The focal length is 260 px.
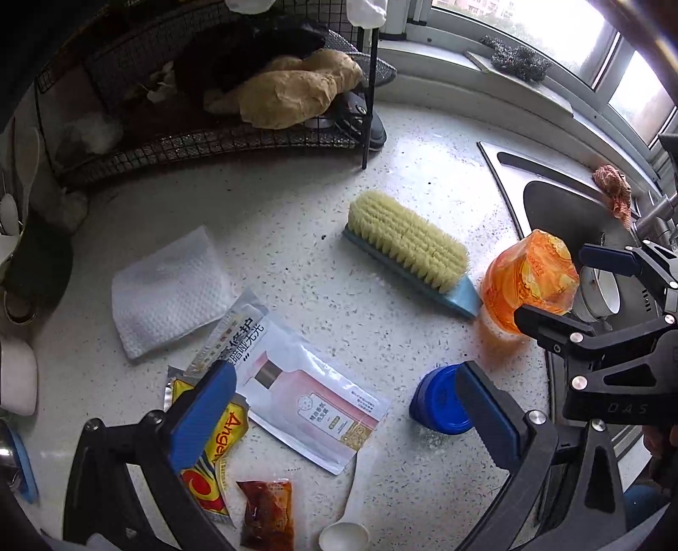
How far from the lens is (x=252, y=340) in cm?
15.7

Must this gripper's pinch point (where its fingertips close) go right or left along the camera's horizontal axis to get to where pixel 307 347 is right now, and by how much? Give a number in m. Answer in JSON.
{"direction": "left", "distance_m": 0.021}

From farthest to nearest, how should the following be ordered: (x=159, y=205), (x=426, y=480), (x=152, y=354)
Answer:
(x=159, y=205), (x=152, y=354), (x=426, y=480)

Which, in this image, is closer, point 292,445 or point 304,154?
point 292,445

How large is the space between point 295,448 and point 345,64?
26.2 centimetres

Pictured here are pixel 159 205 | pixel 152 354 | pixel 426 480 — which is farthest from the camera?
pixel 159 205

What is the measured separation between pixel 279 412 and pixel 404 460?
0.278ft

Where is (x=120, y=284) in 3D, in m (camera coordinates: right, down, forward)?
(-0.170, -0.001, 0.145)

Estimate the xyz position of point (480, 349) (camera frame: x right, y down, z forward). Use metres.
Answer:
(0.098, 0.045, 0.162)

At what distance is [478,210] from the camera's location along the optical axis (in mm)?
210

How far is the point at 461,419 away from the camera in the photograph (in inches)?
4.97

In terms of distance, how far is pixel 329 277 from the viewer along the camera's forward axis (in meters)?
0.18

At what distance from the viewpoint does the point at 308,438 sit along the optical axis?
0.14m

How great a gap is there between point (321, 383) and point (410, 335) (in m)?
0.07

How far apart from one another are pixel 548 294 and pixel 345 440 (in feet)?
0.50

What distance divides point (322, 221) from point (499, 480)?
242 millimetres

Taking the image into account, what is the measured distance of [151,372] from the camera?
0.466 ft

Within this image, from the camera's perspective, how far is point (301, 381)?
149mm

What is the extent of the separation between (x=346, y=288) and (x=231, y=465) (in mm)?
143

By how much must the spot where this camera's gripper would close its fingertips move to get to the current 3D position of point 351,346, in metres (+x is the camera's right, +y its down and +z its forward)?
(0.006, 0.004, 0.029)

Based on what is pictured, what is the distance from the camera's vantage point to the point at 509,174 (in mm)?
247

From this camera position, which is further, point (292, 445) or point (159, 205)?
point (159, 205)

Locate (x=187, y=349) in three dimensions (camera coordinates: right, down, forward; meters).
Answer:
(-0.106, 0.044, 0.152)

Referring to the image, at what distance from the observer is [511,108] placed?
25.1 cm

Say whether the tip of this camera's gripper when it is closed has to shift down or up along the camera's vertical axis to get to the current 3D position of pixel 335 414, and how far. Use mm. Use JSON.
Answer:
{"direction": "down", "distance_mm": 43}

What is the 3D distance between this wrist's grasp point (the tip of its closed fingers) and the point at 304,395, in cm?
4.2
